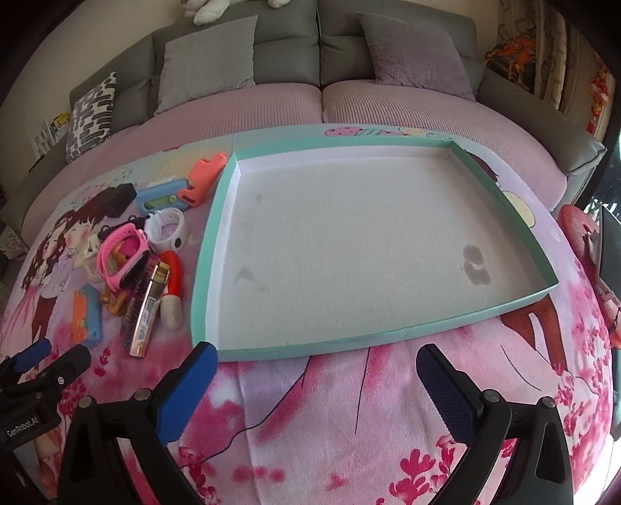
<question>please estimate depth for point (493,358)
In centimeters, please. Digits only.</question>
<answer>13.1</answer>
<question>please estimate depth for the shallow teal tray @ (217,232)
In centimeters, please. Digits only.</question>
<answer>19.4</answer>
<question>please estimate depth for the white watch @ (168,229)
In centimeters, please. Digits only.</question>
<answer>23.1</answer>
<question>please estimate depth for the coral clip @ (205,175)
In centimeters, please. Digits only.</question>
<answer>22.5</answer>
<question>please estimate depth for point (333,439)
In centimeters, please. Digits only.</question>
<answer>11.8</answer>
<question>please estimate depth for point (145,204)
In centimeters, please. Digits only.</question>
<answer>22.6</answer>
